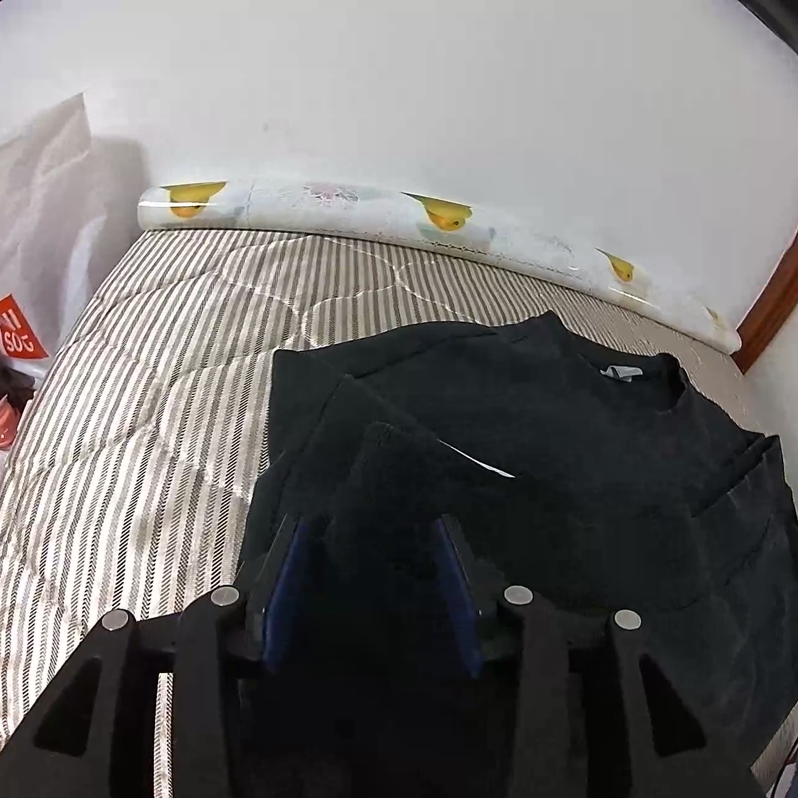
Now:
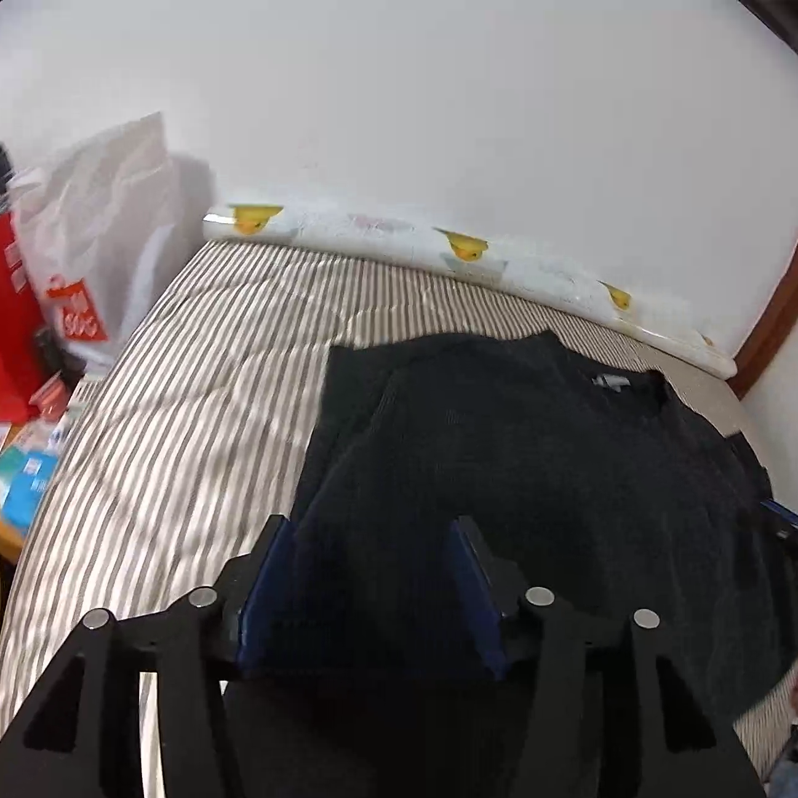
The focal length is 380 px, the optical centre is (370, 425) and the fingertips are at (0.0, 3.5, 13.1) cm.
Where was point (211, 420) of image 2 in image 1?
[136, 463]
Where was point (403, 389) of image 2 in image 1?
[380, 397]
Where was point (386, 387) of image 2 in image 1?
[354, 399]
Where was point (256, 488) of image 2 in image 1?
[191, 552]
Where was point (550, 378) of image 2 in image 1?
[555, 371]
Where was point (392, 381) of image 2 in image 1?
[363, 390]
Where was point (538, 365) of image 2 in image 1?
[541, 357]
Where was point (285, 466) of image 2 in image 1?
[224, 524]
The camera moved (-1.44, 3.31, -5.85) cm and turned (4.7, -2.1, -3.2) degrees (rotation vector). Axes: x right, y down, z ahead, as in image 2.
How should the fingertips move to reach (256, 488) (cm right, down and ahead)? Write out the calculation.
Match in image 1: (191, 552)
Lens distortion: too large to triangulate
Depth ≈ 20.3 cm
Right of the camera ≈ -6.4 cm
Down from the camera ≈ 3.5 cm
From the fingertips = (right, down, depth) − fingertips = (-6.4, 3.5, 20.3) − (0.0, 3.5, 13.1) = (-6.4, 0.0, 7.2) cm
Between the fingers? no
